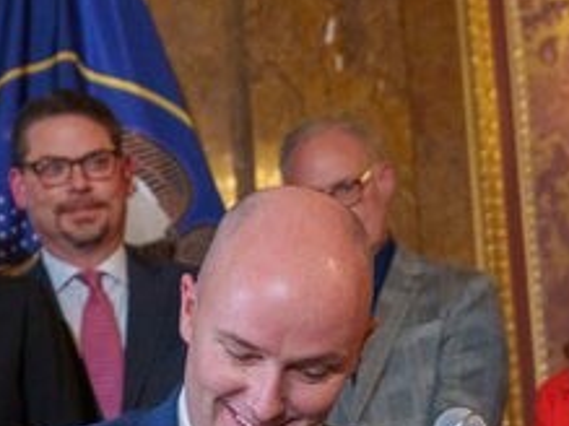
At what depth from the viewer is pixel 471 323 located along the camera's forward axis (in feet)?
14.5

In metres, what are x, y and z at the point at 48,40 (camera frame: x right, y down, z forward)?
(-0.57, -0.42, 5.42)

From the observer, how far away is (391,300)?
176 inches

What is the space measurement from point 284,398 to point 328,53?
12.4 ft

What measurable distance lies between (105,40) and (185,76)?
2.18 feet

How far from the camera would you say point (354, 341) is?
2.37m

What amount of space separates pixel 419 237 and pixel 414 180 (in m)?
0.16

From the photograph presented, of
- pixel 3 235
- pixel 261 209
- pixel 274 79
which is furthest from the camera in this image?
pixel 274 79

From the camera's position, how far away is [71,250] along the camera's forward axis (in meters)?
4.29

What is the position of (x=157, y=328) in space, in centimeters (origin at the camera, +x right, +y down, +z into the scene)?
(-24, 22, 421)

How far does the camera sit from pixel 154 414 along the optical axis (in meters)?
2.59

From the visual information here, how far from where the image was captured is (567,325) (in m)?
6.38

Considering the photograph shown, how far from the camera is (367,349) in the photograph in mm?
4380

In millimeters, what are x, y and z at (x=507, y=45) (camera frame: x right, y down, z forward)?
(639, -479, 6410)

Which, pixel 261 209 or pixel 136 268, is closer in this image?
pixel 261 209

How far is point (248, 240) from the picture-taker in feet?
7.72

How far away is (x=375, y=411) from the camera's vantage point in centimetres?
431

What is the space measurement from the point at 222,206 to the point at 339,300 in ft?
9.60

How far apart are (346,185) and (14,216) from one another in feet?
3.11

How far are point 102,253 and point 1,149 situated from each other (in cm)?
97

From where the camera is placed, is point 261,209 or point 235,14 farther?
point 235,14

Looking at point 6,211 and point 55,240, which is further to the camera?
point 6,211

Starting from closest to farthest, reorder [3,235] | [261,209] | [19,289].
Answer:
1. [261,209]
2. [19,289]
3. [3,235]
